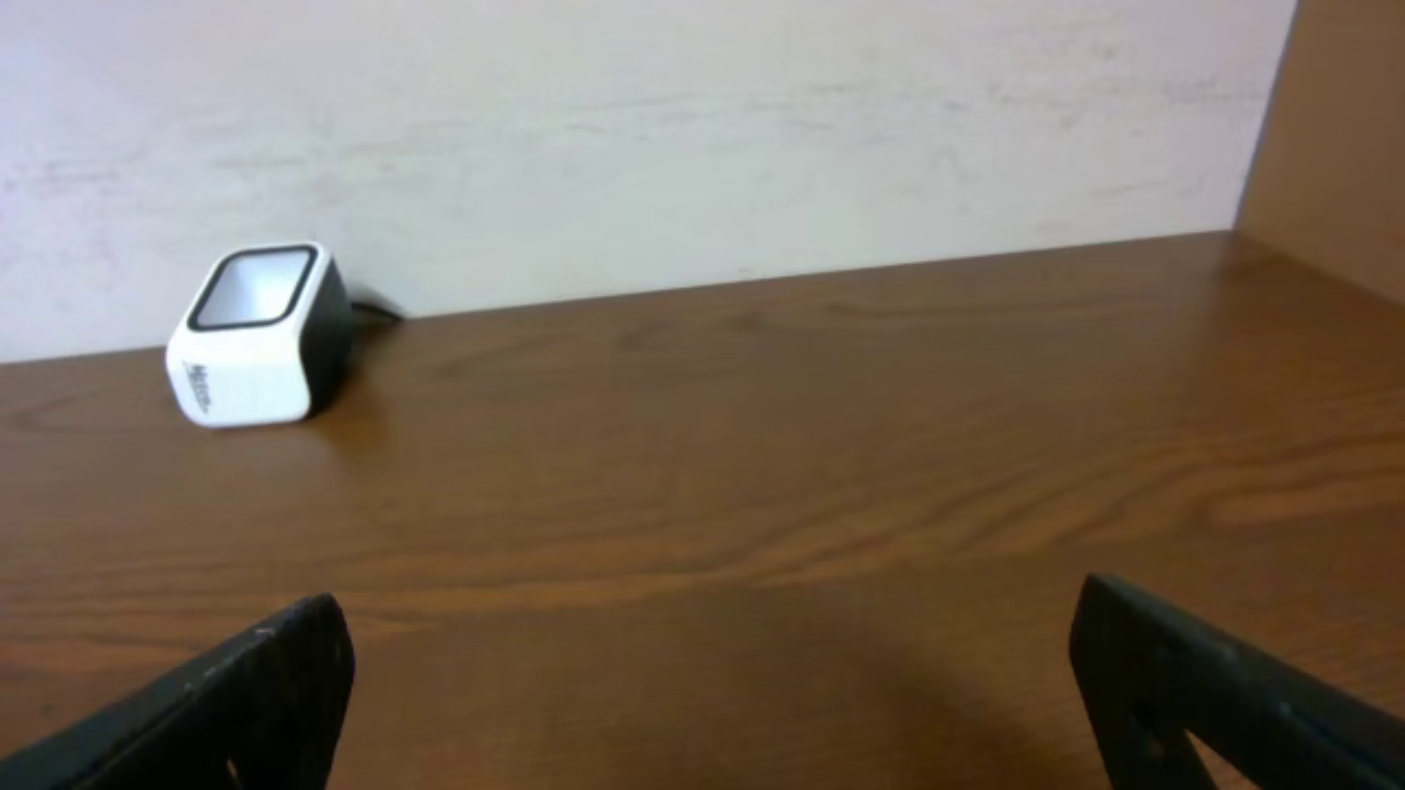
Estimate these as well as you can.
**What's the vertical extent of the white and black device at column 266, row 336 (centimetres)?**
The white and black device at column 266, row 336 rises 8.0 cm from the table.

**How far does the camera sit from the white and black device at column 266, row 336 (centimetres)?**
The z-distance from the camera to the white and black device at column 266, row 336 is 44.7 cm.

